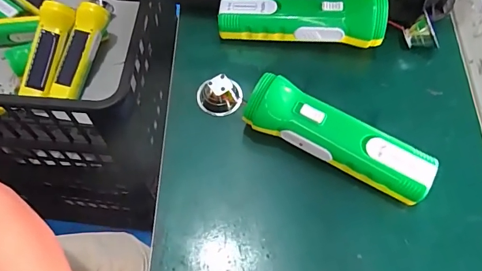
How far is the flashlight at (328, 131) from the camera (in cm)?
34.5
